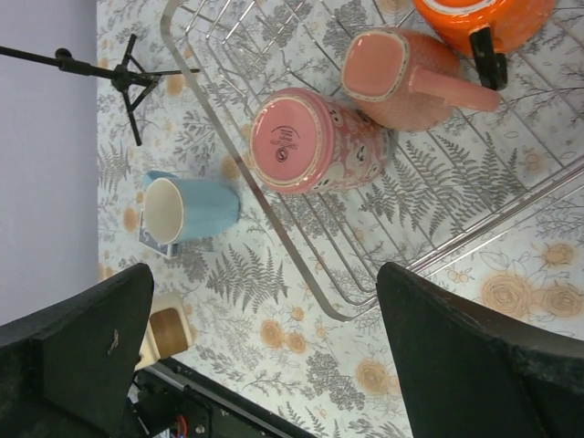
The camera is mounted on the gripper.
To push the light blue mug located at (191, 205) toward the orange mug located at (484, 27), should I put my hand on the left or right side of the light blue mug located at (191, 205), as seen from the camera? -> left
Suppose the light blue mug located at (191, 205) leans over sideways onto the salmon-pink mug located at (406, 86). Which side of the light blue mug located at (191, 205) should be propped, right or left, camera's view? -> right
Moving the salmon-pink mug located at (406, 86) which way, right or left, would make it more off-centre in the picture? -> right
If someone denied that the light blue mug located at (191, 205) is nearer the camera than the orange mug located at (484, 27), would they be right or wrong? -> right
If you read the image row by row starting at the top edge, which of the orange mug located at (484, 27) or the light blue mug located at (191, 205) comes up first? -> the orange mug
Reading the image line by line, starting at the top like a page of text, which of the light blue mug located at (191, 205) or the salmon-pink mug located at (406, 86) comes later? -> the light blue mug
